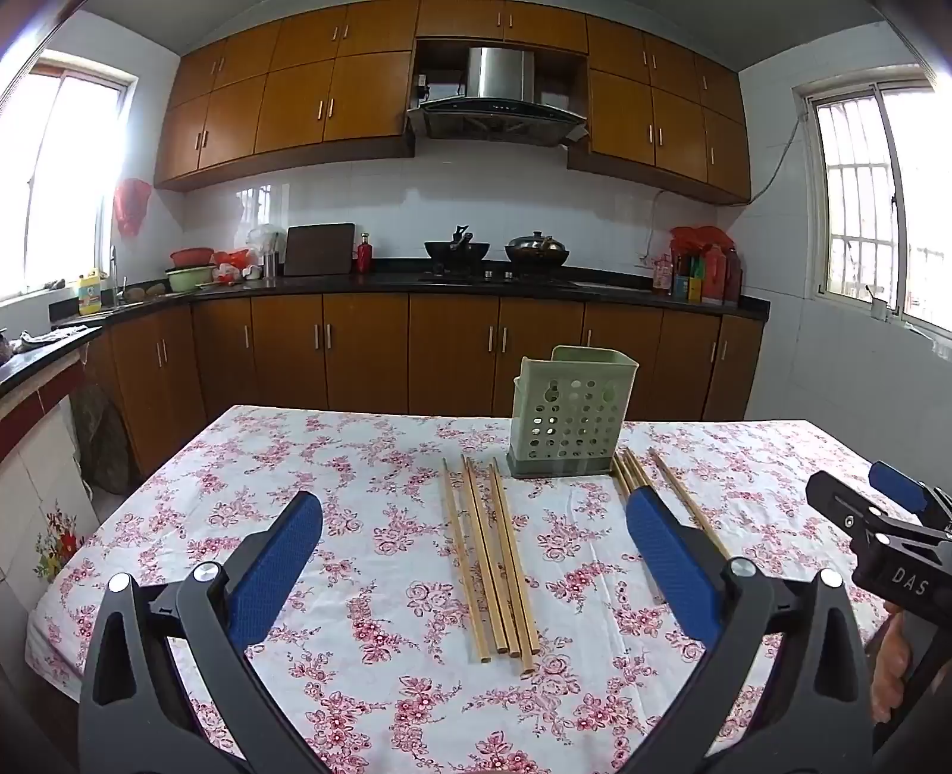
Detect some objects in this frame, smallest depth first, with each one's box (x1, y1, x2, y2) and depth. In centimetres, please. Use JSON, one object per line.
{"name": "wooden chopstick", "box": [490, 461, 531, 666], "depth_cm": 19.4}
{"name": "wooden chopstick", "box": [461, 455, 509, 653], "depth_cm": 26.1}
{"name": "green plastic utensil holder", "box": [507, 346, 638, 478], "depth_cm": 38.2}
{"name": "silver range hood", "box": [408, 48, 588, 146], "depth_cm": 127.6}
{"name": "red plastic bowl", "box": [171, 247, 214, 269], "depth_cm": 149.4}
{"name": "black wok", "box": [425, 242, 490, 268], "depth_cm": 155.9}
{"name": "black pan with lid", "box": [506, 231, 569, 273], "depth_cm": 158.8}
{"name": "red plastic bag", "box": [671, 226, 735, 252], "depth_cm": 177.8}
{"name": "dark cutting board", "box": [284, 223, 355, 276], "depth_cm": 178.7}
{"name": "red bottle", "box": [356, 233, 372, 274], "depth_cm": 180.2}

